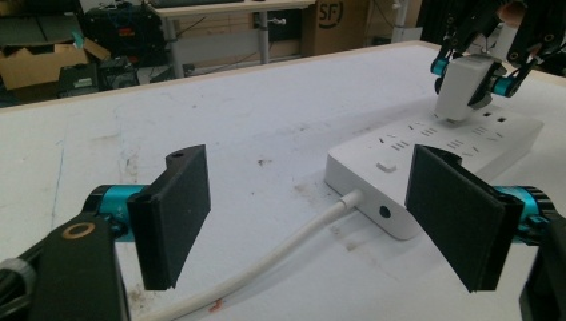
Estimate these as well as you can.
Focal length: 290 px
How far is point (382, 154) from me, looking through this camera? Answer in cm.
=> It's roughly 23.8 centimetres from the lens.
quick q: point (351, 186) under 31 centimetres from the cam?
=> yes
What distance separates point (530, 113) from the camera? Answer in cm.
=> Around 37.0 centimetres.
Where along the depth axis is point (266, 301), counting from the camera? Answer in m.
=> Looks like 0.168 metres.
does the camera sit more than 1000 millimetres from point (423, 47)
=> no
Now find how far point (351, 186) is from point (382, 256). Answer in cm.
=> The distance is about 5.5 centimetres.
